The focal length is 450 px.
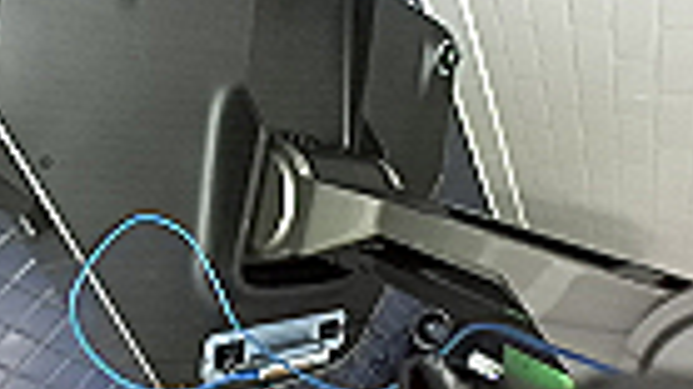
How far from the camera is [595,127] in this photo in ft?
4.206

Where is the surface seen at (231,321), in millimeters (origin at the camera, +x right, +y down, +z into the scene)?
(-120, 133, 467)

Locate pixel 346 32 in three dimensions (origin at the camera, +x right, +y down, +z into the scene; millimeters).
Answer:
(0, -230, 634)

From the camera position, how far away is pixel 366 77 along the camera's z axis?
0.625 m

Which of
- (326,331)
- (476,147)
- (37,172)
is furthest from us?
(476,147)

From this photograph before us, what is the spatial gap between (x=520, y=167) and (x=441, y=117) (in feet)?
3.343

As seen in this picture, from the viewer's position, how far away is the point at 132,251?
1.300 feet

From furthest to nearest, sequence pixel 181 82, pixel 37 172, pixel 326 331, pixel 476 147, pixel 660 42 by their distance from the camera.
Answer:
pixel 476 147 → pixel 660 42 → pixel 326 331 → pixel 181 82 → pixel 37 172

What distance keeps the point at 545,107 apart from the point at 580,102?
10.5 cm

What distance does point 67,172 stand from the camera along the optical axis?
36.1 centimetres

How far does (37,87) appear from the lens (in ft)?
1.146

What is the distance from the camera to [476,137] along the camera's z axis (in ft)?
4.945

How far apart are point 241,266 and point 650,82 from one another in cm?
109.1

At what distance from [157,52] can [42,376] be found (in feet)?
1.773

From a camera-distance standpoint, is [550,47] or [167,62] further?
[550,47]

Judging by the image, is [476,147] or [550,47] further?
[476,147]

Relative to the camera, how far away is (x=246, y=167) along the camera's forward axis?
47.4 cm

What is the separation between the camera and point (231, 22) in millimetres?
471

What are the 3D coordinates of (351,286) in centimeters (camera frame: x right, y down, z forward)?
(0.6, 12.1, 58.8)

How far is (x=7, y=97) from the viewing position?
0.336 meters

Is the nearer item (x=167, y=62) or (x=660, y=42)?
(x=167, y=62)

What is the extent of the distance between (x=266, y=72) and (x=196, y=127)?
139mm

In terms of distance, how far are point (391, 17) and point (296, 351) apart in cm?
46.8
